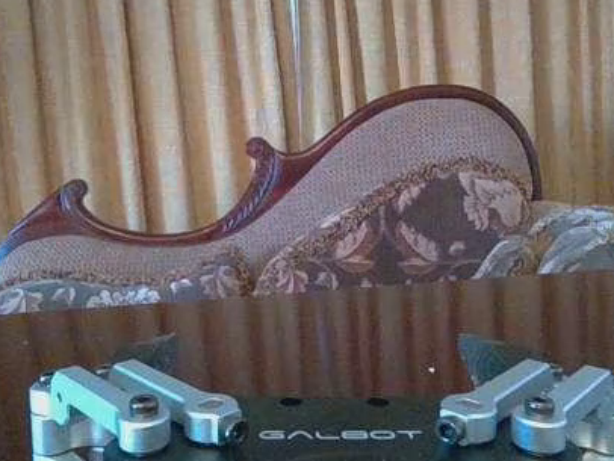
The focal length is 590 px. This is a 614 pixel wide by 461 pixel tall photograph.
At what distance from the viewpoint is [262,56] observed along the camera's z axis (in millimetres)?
2169

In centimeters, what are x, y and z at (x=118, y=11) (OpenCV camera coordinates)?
(-70.3, -82.0, 215.7)

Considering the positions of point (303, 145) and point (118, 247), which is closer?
point (118, 247)

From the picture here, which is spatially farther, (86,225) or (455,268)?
(86,225)

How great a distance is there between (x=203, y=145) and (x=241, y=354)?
1912 mm

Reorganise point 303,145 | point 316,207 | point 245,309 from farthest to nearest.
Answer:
point 303,145
point 316,207
point 245,309

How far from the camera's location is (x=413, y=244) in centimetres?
146.4

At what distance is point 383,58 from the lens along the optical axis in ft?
7.336

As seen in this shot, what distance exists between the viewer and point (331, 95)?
2.216 metres

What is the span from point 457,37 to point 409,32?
0.605ft

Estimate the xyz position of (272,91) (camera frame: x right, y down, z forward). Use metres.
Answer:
(-0.127, -0.517, 2.181)

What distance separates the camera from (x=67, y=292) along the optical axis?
4.976ft

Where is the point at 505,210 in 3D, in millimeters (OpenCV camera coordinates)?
(486, -49, 1460)

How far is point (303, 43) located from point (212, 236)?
866 millimetres

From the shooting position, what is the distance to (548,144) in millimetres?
2283

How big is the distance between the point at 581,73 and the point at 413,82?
649 mm

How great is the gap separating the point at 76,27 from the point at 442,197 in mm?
1550

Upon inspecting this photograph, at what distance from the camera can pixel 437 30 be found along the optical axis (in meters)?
2.221

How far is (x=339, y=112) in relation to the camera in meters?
2.228

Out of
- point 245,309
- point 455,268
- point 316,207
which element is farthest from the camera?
point 316,207

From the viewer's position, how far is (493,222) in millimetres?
1445

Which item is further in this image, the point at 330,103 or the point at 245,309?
the point at 330,103

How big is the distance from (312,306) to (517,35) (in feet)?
6.593
